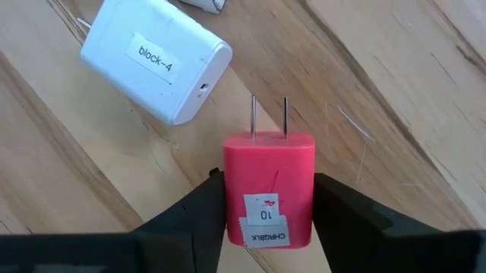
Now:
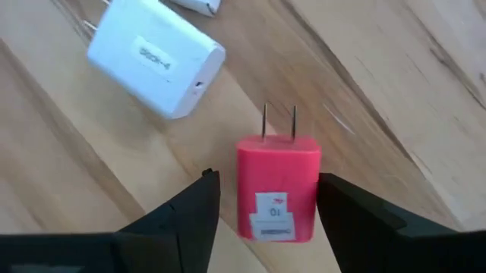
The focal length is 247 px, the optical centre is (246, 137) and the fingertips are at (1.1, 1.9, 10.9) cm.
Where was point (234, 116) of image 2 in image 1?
[241, 120]
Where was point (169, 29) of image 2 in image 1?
[171, 24]
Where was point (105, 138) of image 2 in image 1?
[103, 146]
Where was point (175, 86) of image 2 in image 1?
[177, 89]
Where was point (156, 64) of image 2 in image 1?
[157, 64]
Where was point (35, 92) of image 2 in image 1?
[28, 97]
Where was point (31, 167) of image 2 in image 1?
[26, 179]
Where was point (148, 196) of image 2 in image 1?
[147, 206]
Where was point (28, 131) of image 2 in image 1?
[22, 139]
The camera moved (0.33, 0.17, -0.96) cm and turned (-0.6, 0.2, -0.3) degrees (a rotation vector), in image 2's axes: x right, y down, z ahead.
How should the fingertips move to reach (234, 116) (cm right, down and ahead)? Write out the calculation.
In image 1: (241, 120)
Lens distortion: small
Corrected for the turn = (241, 120) rotated by (0.6, -0.2, 0.3) degrees = (240, 117)
Disparity in x = 240 − 234 = 6 px, too small to triangulate
Depth by eye ≈ 12.4 cm
Right of the camera = (x − centre x) × depth / focal length = (234 − 246) × 12.4 / 247 = -0.6 cm
Down from the camera = (y − centre y) × depth / focal length = (116 − 137) × 12.4 / 247 = -1.1 cm
Offset = (right, down, depth) − fingertips = (-0.6, -1.1, 12.4) − (1.1, 1.9, 10.9) = (-1.7, -3.0, 1.5) cm
Between the fingers? no
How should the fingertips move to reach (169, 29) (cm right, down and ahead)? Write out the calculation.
In image 1: (171, 24)
Lens distortion: small
Corrected for the turn = (171, 24) rotated by (0.6, -0.2, 0.3) degrees = (170, 20)
Disparity in y = 20 − 29 = -9 px, too small to triangulate
Depth by eye ≈ 9.3 cm
Right of the camera = (x − centre x) × depth / focal length = (169 − 246) × 9.3 / 247 = -2.9 cm
Down from the camera = (y − centre y) × depth / focal length = (29 − 137) × 9.3 / 247 = -4.1 cm
Offset = (right, down, depth) − fingertips = (-2.9, -4.1, 9.3) − (1.1, 1.9, 10.9) = (-4.0, -6.0, -1.6) cm
Between the fingers? no
